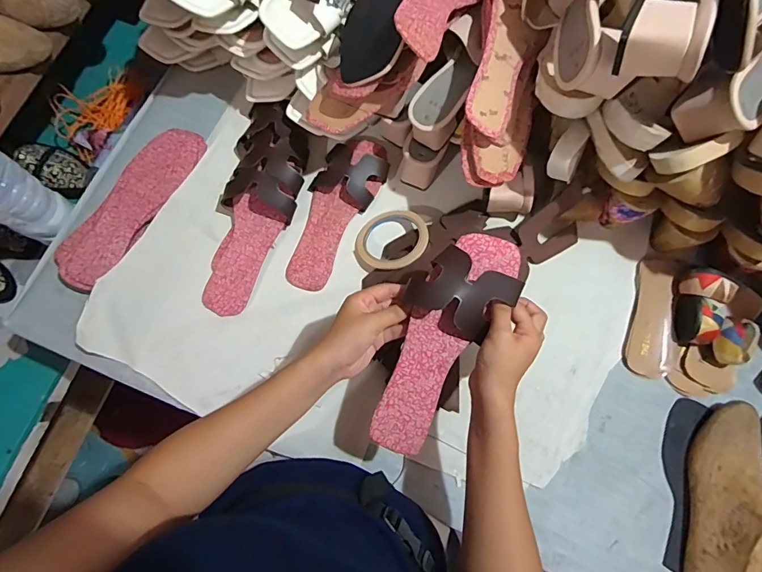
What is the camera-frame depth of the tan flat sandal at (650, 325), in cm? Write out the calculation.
Edge pixels: (667, 257), (646, 378)
True size across the view ≈ 16.8 cm
Size in the image = √((667 - 646)² + (378 - 257)²) = 123 px
Focal length ≈ 430 px
Depth = focal length × true size / size in the image = 430 × 16.8 / 123 = 58.7 cm
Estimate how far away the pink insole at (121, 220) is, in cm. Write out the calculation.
Edge pixels: (192, 131), (64, 284)
True size across the view ≈ 27.4 cm
Size in the image = √((192 - 64)² + (284 - 131)²) = 199 px
Depth = focal length × true size / size in the image = 430 × 27.4 / 199 = 59.2 cm
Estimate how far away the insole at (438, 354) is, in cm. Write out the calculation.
Edge pixels: (499, 237), (380, 446)
True size across the view ≈ 24.5 cm
Size in the image = √((499 - 380)² + (446 - 237)²) = 241 px
Depth = focal length × true size / size in the image = 430 × 24.5 / 241 = 43.7 cm
